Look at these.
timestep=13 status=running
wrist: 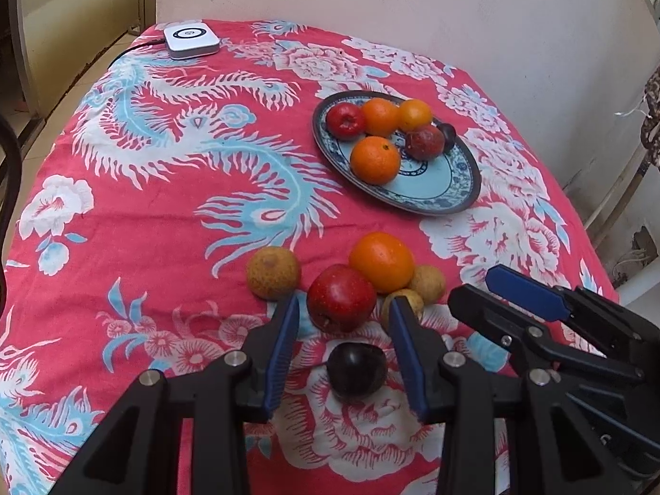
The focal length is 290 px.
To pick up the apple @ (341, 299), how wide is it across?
about 3.1 cm

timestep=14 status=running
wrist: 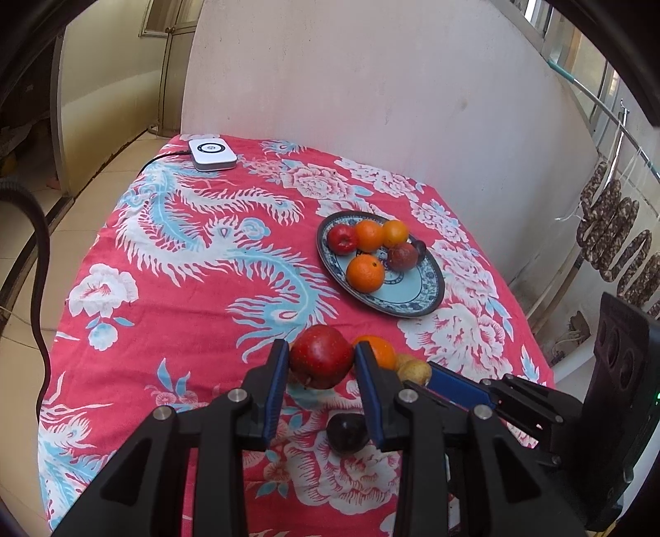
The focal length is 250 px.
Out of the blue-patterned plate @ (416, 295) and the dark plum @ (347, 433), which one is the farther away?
the blue-patterned plate

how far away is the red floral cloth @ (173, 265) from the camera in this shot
about 18.7 cm

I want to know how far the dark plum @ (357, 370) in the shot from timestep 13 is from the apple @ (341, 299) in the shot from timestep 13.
about 3.1 cm

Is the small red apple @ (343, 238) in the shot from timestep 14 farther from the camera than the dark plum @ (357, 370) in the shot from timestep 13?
yes

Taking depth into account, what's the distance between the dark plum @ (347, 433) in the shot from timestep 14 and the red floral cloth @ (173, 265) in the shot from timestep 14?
about 18.1 cm

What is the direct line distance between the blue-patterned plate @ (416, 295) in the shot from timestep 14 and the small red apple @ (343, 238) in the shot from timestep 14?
about 9.6 cm

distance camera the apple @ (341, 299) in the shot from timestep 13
about 12.3 cm

